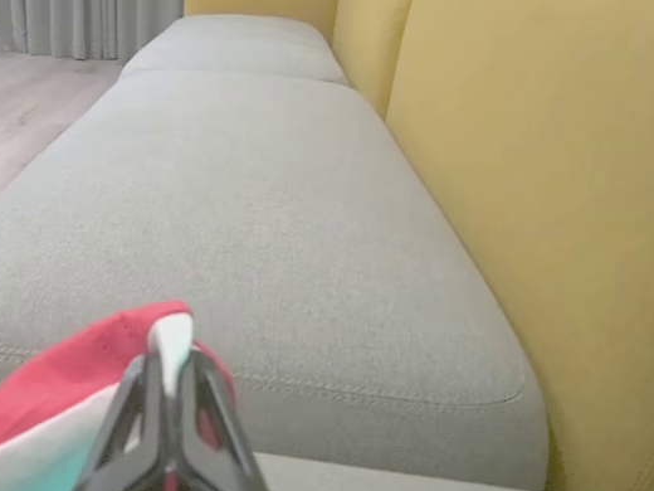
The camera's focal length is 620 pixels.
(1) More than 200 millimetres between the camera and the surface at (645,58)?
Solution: Yes.
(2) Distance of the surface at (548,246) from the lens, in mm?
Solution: Depth: 631 millimetres.
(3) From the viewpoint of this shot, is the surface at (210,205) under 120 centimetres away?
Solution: Yes.
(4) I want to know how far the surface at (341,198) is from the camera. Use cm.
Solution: About 74.7 centimetres.
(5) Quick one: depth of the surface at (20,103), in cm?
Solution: 238.6 centimetres from the camera.
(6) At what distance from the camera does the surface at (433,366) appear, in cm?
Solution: Estimated at 50.2 centimetres.
